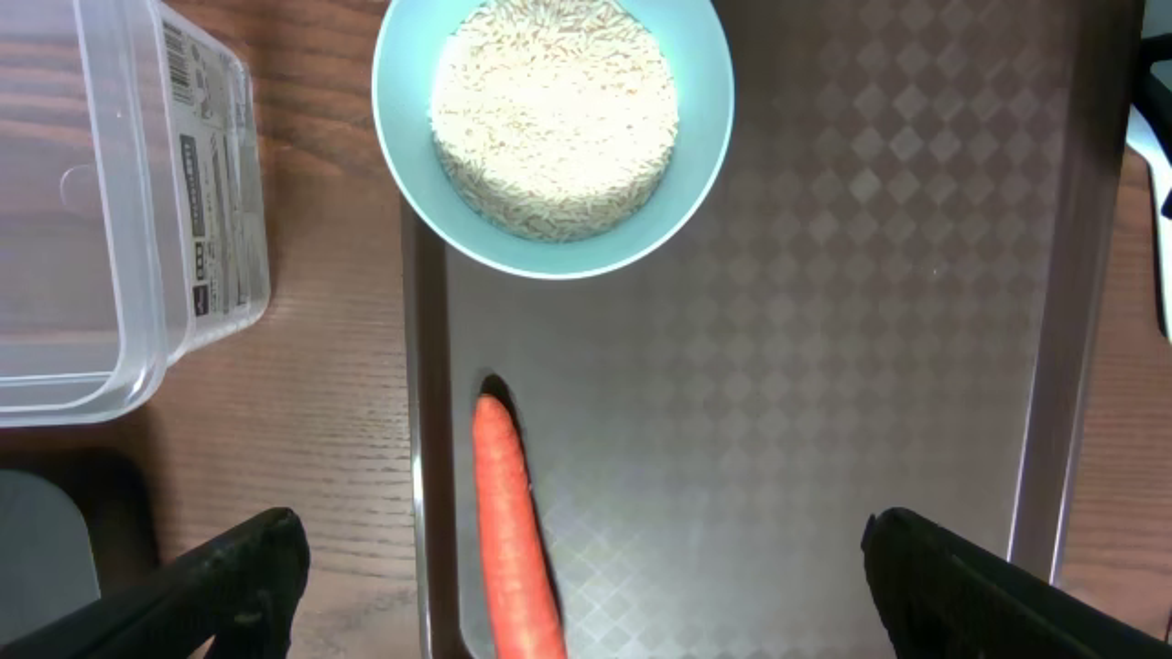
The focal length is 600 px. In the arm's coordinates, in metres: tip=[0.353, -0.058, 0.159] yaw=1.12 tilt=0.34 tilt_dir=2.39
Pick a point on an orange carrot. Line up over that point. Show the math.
Orange carrot: at (522, 610)
Going straight down, the gripper lands at: (549, 355)
Gap right in the image ≈ -0.011 m
Gap up in the image ≈ -0.105 m
Image right, in the arm's axes = (cos(yaw), sin(yaw)) = (cos(1.12), sin(1.12)) = (0.436, 0.900)
Image up, in the arm's axes = (-sin(yaw), cos(yaw)) = (-0.900, 0.436)
Move = gap right × image right + gap up × image up = -0.011 × (0.436, 0.900) + (-0.105) × (-0.900, 0.436) = (0.090, -0.056) m
Goal = tip + move = (0.353, -0.058) + (0.090, -0.056) = (0.443, -0.114) m
Length of the move = √(0.090² + (-0.056)²) = 0.106 m
Lined up to begin with (within 0.02 m)? 0.106 ≥ 0.02, so no
